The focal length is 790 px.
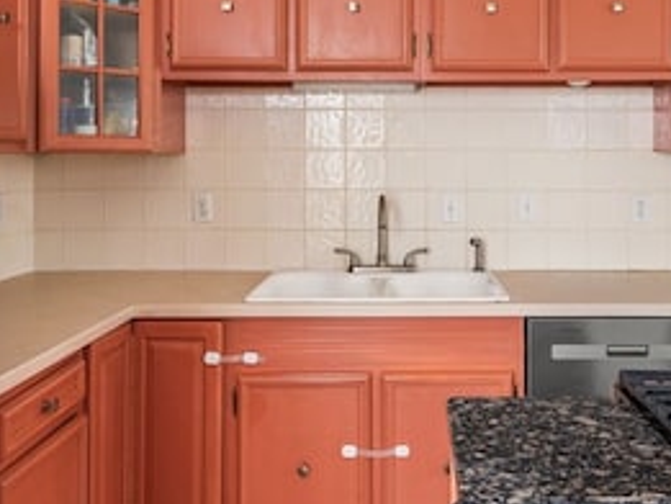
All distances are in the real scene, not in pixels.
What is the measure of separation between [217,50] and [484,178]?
1.06 m

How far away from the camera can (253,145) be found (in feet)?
9.57

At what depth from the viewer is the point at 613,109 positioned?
9.14 feet

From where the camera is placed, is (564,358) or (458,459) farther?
(564,358)

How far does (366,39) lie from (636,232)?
122 cm

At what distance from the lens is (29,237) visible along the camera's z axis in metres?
2.98

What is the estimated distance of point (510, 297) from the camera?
2.39 meters

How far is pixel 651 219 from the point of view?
111 inches

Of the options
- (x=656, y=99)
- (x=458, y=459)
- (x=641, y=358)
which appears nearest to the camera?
(x=458, y=459)

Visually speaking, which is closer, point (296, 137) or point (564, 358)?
point (564, 358)

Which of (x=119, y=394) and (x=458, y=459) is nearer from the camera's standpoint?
(x=458, y=459)

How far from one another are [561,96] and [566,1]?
42cm

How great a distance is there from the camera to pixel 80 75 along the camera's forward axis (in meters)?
2.56

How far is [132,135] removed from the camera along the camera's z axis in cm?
265

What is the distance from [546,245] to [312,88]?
3.41ft

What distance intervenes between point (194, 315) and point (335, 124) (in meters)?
0.90

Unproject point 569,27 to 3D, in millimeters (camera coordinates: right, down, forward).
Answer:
(780, -748, 2486)

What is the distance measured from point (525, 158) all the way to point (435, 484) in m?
1.18

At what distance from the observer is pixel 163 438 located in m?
2.47

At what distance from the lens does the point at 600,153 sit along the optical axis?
281 centimetres

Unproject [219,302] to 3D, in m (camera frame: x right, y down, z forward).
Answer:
(-0.34, 0.14, 2.42)

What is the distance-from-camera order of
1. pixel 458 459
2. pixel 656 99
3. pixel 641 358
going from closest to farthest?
pixel 458 459
pixel 641 358
pixel 656 99

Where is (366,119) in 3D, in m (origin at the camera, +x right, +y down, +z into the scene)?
(0.12, -0.49, 2.87)
